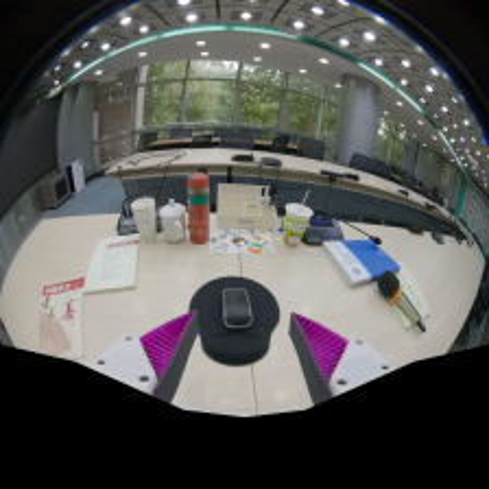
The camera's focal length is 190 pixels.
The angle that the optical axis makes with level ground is 37°.
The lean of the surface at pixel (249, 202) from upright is 61°.
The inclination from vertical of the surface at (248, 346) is 86°.
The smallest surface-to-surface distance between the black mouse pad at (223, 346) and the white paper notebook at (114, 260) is 16.3 centimeters.
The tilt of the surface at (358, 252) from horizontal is 2°.
